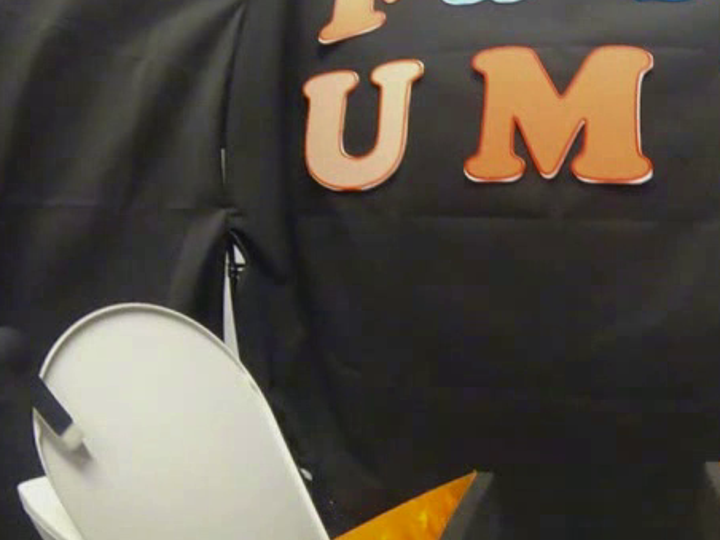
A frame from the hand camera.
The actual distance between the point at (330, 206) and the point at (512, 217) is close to 46.2 centimetres.
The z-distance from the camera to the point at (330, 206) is 126.9 centimetres.
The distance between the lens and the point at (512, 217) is 100.6 centimetres.
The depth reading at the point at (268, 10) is 143.5 centimetres.
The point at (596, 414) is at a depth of 92.5 centimetres.
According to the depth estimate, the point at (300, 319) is 139.6 centimetres from the camera.
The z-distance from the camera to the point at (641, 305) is 87.1 centimetres.
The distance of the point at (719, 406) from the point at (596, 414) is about 25.0 centimetres.
